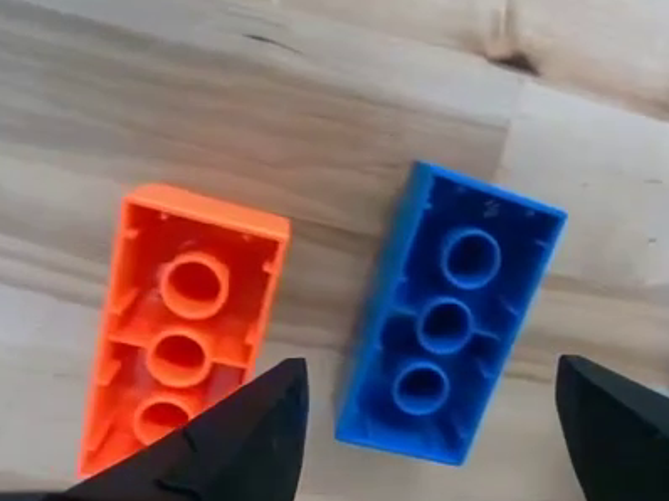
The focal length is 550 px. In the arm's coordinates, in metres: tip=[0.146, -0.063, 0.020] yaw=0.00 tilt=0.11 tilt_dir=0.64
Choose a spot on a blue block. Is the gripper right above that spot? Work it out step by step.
Blue block: at (447, 311)
Spot straight below the gripper: (427, 347)
Error right in the picture: about 0.005 m
Error up in the picture: about 0.007 m
Picture right, in the arm's axes = (cos(yaw), sin(yaw)) = (cos(0.00), sin(0.00)) = (1.000, 0.000)
Picture up, in the arm's axes = (-sin(yaw), cos(yaw)) = (0.000, 1.000)
Move = error right * picture right + error up * picture up = 0.005 * (1.000, 0.000) + 0.007 * (0.000, 1.000) = (0.005, 0.007) m
Goal = tip + move = (0.146, -0.063) + (0.005, 0.007) = (0.151, -0.056) m
Distance to move = sqrt(0.005^2 + 0.007^2) = 0.009 m
Lined up (within 0.02 m)? 0.009 < 0.02, so yes
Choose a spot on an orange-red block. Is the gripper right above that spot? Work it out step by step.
Orange-red block: at (184, 342)
Spot straight below the gripper: (427, 347)
Error right in the picture: about -0.053 m
Error up in the picture: about 0.004 m
Picture right, in the arm's axes = (cos(yaw), sin(yaw)) = (cos(0.00), sin(0.00)) = (1.000, 0.000)
Picture up, in the arm's axes = (-sin(yaw), cos(yaw)) = (0.000, 1.000)
Move = error right * picture right + error up * picture up = -0.053 * (1.000, 0.000) + 0.004 * (0.000, 1.000) = (-0.053, 0.004) m
Goal = tip + move = (0.146, -0.063) + (-0.053, 0.004) = (0.093, -0.059) m
Distance to move = sqrt((-0.053)^2 + 0.004^2) = 0.053 m
Lined up (within 0.02 m)? 0.053 >= 0.02, so no
